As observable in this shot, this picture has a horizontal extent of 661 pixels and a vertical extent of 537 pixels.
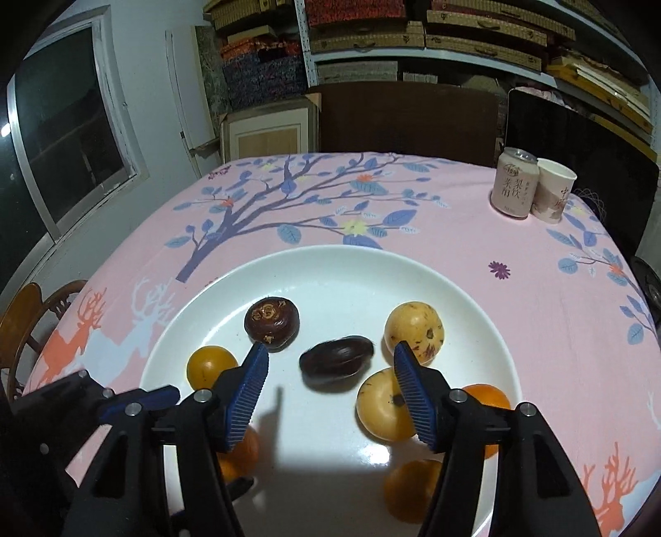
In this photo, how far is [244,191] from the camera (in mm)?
410

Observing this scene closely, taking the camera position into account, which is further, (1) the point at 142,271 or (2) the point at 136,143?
(2) the point at 136,143

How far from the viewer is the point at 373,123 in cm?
100.7

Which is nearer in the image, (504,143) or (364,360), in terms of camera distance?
(364,360)

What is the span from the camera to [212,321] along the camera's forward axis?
0.643 ft

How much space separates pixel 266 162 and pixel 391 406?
0.543 meters

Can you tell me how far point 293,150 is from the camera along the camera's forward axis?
116.5cm

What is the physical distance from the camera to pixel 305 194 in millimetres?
377

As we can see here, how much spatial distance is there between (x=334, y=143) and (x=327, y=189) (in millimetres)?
929

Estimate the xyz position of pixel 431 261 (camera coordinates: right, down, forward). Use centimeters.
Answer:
(10.2, -2.1, 24.6)

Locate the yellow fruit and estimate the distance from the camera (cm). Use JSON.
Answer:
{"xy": [414, 331], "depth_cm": 14.4}

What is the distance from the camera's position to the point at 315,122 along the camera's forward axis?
1.050 meters

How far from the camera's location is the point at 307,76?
38.16 inches

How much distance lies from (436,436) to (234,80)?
178.3 centimetres

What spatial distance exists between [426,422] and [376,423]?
0.177 ft

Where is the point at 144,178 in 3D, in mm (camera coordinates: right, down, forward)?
(-991, -548, 989)

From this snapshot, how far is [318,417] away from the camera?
14.9cm

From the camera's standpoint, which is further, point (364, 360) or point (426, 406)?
point (364, 360)

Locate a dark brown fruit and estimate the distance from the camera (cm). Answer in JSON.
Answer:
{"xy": [337, 362], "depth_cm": 14.3}
